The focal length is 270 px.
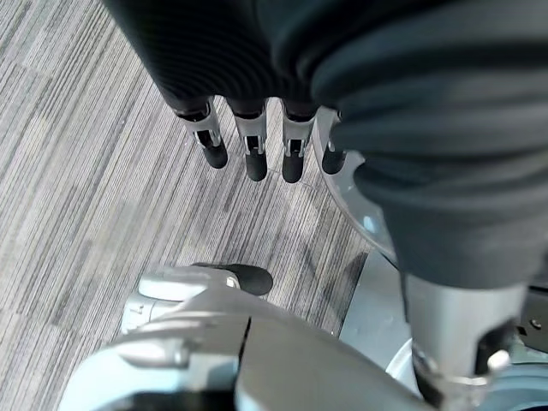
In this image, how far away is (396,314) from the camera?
0.424 metres

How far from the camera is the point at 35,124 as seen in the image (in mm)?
501

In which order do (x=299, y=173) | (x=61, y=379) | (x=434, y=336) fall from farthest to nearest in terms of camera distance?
(x=61, y=379)
(x=299, y=173)
(x=434, y=336)

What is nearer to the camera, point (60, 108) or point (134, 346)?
point (134, 346)

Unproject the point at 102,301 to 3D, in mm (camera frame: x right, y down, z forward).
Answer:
(-327, 149, 494)

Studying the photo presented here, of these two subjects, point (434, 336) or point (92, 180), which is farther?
point (92, 180)

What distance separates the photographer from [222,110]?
563 millimetres

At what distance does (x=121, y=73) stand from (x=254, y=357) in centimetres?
65.4

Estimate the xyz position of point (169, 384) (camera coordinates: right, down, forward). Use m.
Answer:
(-0.035, 0.051, 0.084)

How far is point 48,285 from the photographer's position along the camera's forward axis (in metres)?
0.480

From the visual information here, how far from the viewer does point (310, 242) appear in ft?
1.880

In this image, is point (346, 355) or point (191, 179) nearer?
point (346, 355)

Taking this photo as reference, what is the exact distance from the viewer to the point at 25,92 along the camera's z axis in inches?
19.77

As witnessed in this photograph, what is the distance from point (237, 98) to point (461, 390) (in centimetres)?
11.8

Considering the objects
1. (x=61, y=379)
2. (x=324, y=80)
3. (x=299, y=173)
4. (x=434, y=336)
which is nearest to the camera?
(x=324, y=80)

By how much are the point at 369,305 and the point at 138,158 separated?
1.722 feet

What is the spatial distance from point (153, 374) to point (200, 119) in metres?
0.104

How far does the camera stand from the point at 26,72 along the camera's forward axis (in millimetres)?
506

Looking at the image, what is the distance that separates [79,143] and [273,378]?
0.620 m

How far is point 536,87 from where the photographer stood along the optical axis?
0.136ft

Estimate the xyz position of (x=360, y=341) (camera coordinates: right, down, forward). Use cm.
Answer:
(14.4, 21.4, 47.7)

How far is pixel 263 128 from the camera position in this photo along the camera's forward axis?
0.144m
